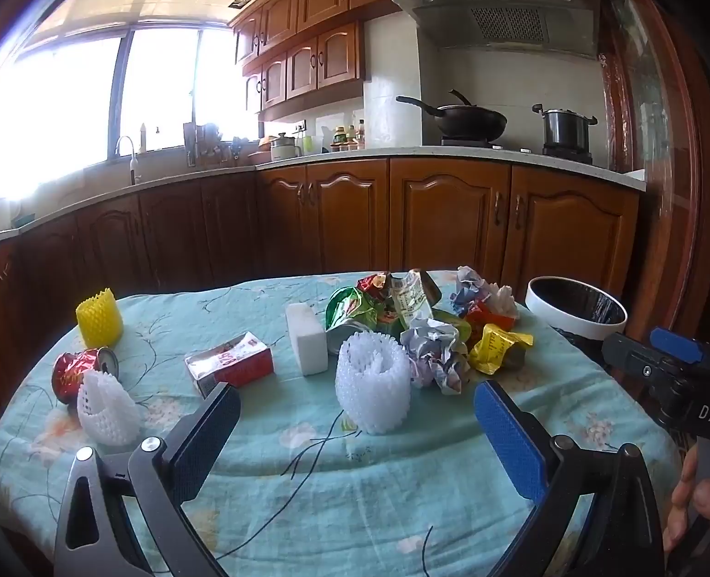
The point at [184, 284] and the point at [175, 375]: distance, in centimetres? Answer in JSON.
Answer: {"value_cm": 127.0}
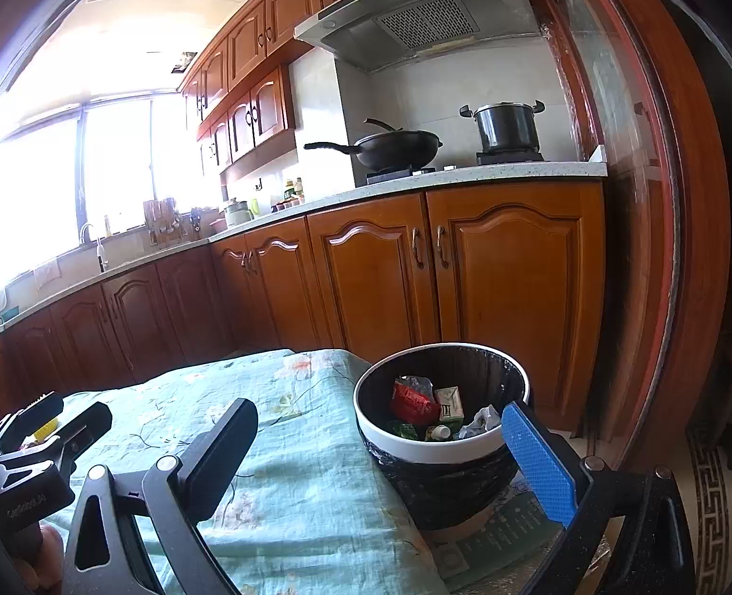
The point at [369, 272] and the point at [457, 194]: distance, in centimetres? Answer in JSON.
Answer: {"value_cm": 36.9}
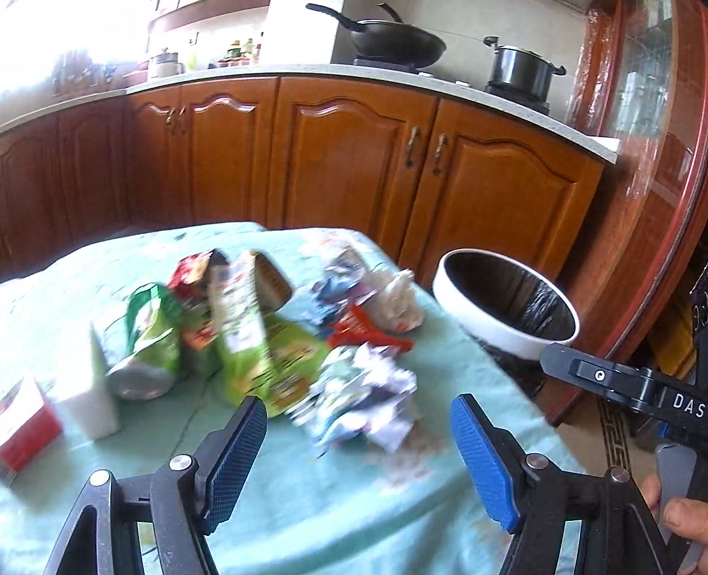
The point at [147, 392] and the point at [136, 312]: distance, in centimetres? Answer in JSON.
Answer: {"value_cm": 7.1}
